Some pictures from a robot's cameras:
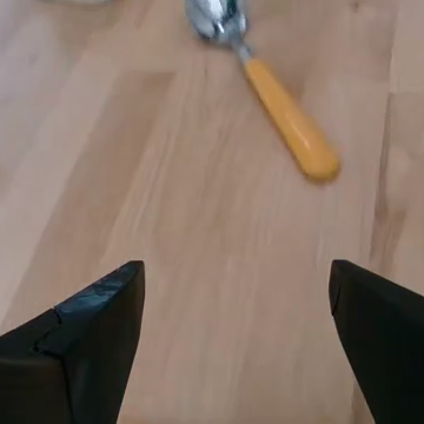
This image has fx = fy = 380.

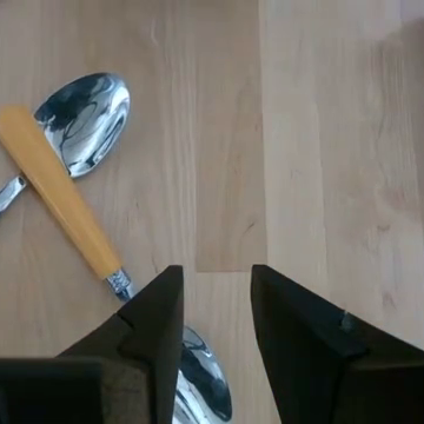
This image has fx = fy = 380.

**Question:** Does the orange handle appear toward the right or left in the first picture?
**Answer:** Right

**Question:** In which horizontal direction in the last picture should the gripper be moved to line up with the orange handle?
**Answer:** Left

